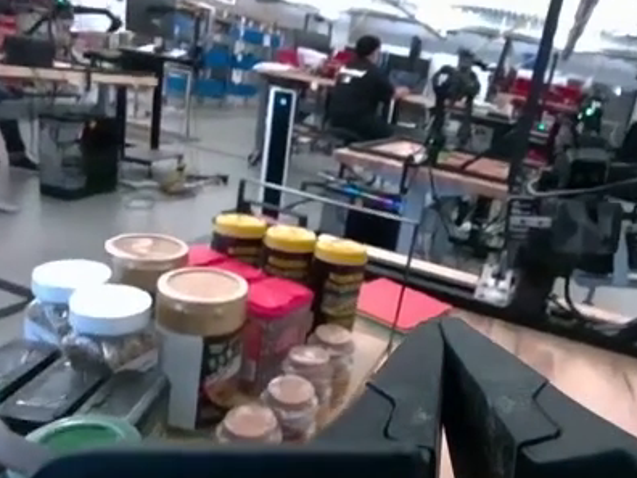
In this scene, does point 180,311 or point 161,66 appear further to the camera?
point 161,66

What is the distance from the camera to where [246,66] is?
4725 millimetres

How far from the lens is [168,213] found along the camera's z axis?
376.3 cm

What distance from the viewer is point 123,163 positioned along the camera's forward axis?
439.5cm

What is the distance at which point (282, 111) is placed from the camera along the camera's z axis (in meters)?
3.556

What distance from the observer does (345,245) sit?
19.35 inches

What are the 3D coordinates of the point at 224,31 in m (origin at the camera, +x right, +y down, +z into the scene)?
(-0.794, -1.804, 4.720)

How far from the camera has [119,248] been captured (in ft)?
1.328

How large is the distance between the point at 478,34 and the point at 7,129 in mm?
3508

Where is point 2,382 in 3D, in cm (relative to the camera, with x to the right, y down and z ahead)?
(-16.1, 7.4, 29.0)

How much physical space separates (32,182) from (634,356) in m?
4.134

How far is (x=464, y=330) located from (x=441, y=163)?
2231mm

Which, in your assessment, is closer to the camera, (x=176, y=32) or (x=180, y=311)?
(x=180, y=311)

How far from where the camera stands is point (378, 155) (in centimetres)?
230.7

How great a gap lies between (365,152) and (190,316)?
209.6cm

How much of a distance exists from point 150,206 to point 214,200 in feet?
1.687

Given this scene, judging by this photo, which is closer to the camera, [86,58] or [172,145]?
[86,58]

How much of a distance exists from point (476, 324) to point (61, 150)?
3688mm

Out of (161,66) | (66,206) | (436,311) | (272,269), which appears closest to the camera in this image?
(272,269)

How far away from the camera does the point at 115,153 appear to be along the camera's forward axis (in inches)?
160.80

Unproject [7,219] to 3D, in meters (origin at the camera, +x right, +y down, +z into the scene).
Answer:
(-1.754, -0.107, 3.241)

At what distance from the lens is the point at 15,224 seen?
10.516 ft

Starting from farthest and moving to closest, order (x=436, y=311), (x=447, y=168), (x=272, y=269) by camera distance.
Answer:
1. (x=447, y=168)
2. (x=436, y=311)
3. (x=272, y=269)
